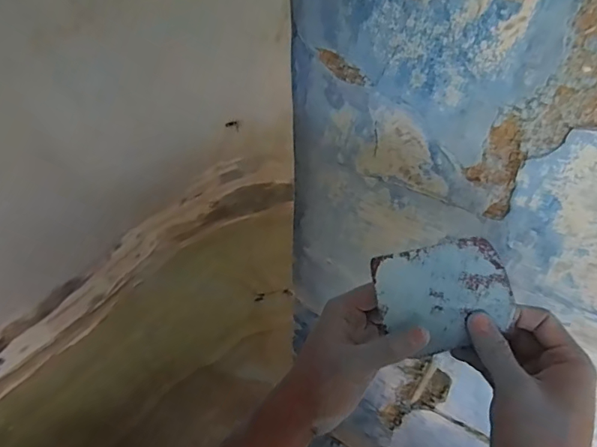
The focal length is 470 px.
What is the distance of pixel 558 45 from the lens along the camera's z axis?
1.175ft

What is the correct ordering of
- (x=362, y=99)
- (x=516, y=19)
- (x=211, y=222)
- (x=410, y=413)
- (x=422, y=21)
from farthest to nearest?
1. (x=410, y=413)
2. (x=211, y=222)
3. (x=362, y=99)
4. (x=422, y=21)
5. (x=516, y=19)

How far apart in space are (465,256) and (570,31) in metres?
0.183

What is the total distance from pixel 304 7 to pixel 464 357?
365 millimetres

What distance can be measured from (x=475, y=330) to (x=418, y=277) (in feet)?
0.184

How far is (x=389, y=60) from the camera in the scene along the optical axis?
45.8 centimetres

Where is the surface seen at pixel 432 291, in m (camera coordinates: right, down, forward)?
(0.101, 0.051, 0.354)

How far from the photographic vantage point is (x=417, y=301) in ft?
1.169

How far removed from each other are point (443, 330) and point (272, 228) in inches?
15.24

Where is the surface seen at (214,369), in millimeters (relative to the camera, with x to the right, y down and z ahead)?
(-164, 285, 917)

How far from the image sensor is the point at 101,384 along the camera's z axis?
0.675 metres

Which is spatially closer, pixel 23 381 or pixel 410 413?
pixel 23 381

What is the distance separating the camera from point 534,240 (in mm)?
493

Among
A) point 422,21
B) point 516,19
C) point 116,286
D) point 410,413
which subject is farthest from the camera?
point 410,413

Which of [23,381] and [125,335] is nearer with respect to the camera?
[23,381]

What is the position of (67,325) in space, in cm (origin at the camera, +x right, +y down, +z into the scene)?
(-26.5, 11.6, 53.7)

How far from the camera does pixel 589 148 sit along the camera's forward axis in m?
0.396

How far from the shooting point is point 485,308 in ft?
1.150

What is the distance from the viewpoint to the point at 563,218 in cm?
45.7

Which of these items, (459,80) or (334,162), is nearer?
(459,80)

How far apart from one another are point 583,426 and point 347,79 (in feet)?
1.233

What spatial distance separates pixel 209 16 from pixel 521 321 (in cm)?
36.9

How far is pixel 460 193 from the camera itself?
0.514 m
